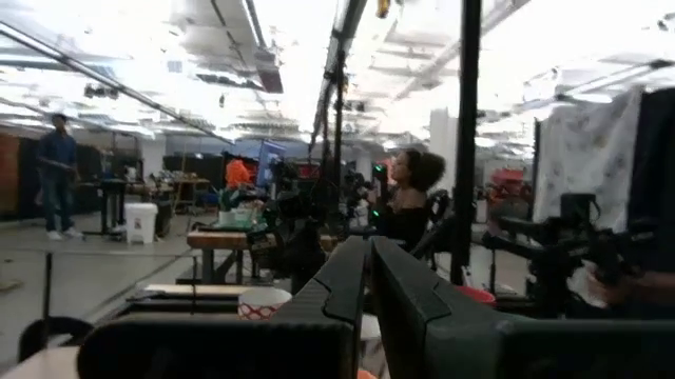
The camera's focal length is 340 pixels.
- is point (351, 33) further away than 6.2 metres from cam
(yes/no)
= no
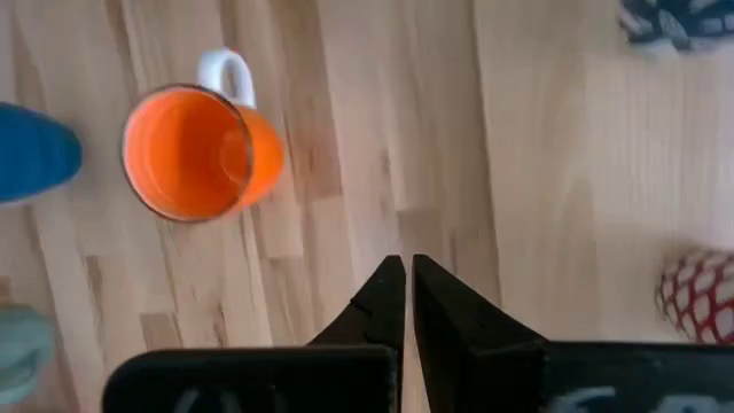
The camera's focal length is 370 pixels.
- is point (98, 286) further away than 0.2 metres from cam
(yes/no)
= yes
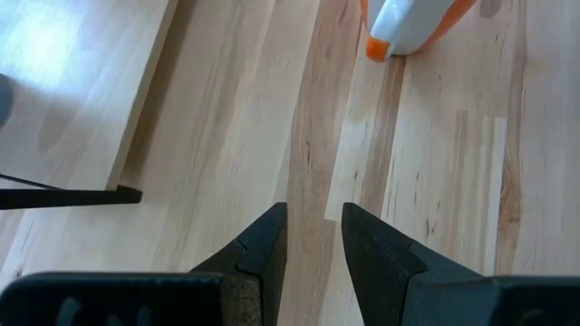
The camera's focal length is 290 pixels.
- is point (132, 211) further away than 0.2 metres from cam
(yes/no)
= yes
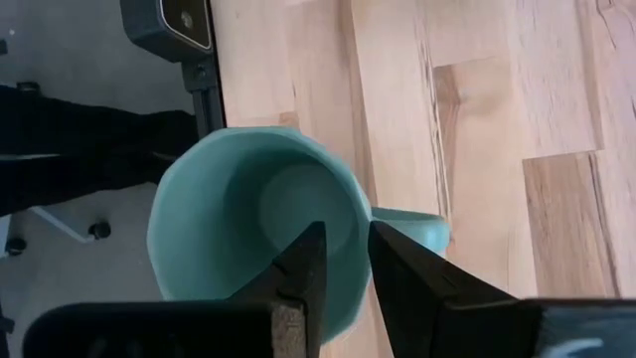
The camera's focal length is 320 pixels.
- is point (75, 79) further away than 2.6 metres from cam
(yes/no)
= no
